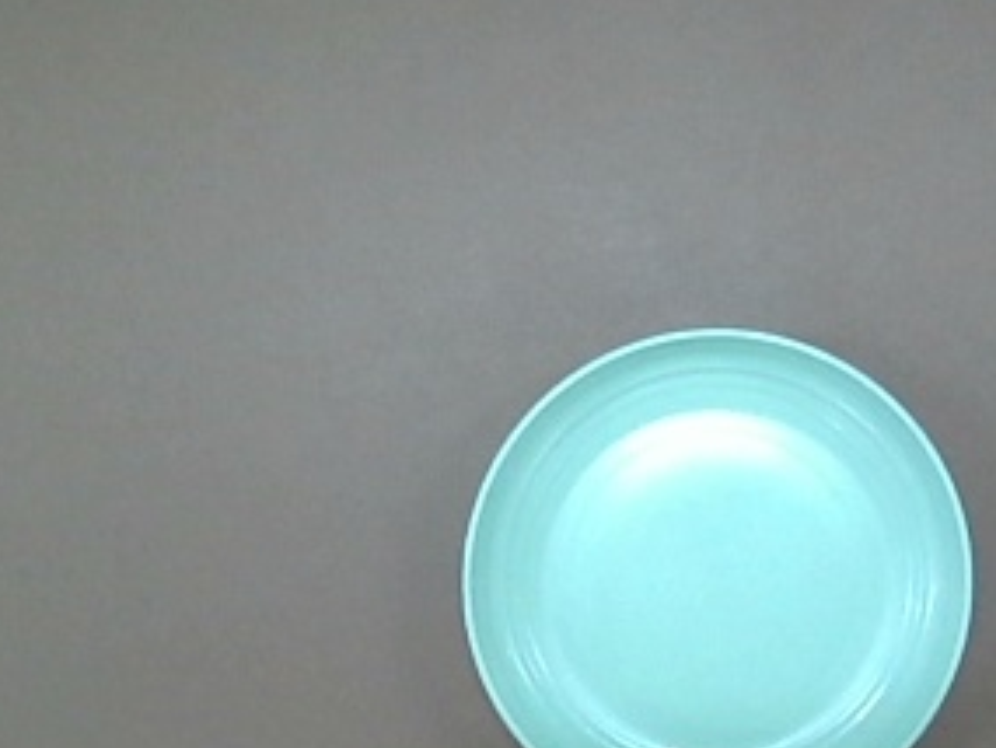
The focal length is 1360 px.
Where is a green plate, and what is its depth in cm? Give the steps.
Pixel: (718, 581)
Edge pixels: (463, 583), (973, 583)
Size in pixels = 973 - 463 = 510 px
Actual size: about 19.7 cm
Distance = focal length * actual size / size in pixels = 1360 * 19.7 / 510 = 52.5 cm
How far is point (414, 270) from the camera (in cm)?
54.2
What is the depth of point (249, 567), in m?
0.55
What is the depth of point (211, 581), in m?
0.55
